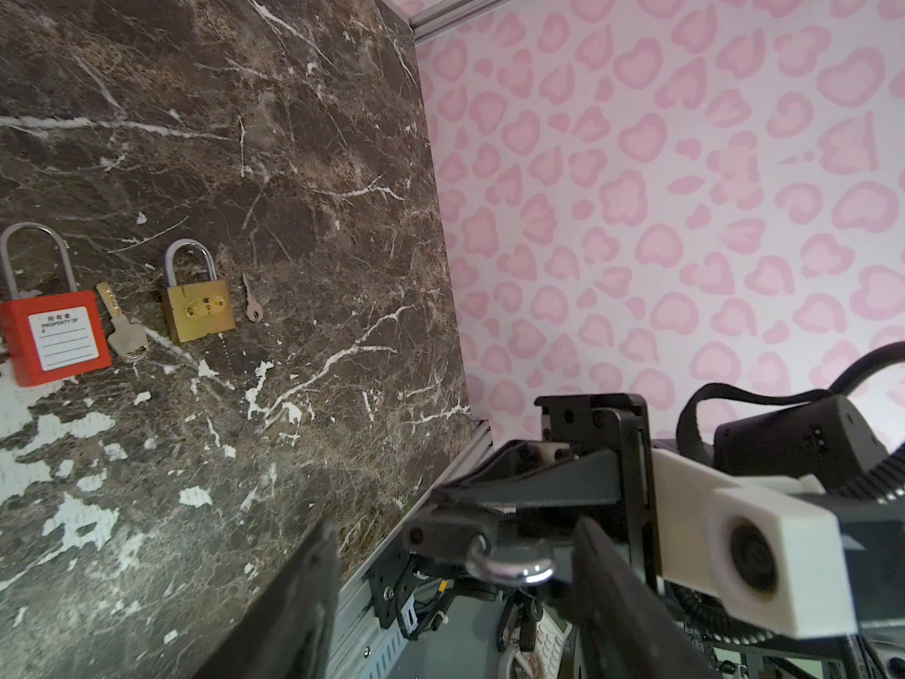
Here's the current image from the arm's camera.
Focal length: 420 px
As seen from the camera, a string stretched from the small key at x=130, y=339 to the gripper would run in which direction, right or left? right
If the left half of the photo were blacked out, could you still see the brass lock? no
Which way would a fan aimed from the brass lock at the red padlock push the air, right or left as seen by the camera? left
